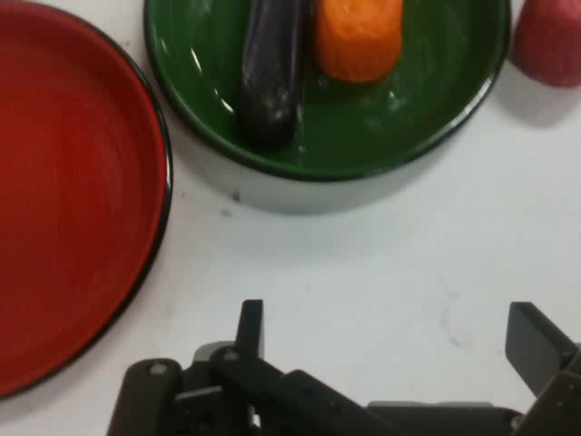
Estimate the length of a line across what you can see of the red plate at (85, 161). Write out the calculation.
Physical span ≈ 19.0 cm
Opposite edges: (85, 23), (85, 348)
Span in the image = 348 - 23 = 325 px
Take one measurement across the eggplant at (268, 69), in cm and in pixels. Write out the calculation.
Physical span ≈ 3.6 cm
Opposite edges: (242, 66), (302, 73)
Span in the image = √((302 - 242)² + (73 - 66)²) = 60 px
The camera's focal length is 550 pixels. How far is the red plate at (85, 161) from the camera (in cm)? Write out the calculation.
Distance from the camera = focal length · physical span / span in the image = 550 · 19.0 / 325 = 32.2 cm
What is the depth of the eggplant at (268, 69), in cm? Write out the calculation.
Distance from the camera = focal length · physical span / span in the image = 550 · 3.6 / 60 = 33.0 cm
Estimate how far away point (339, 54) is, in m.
0.33
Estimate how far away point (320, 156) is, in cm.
34.3
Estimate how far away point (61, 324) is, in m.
0.32
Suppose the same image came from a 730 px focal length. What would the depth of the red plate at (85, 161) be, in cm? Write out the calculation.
Distance from the camera = focal length · physical span / span in the image = 730 · 19.0 / 325 = 42.7 cm
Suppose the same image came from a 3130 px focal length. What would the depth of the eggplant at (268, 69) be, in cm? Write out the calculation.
Distance from the camera = focal length · physical span / span in the image = 3130 · 3.6 / 60 = 187.8 cm
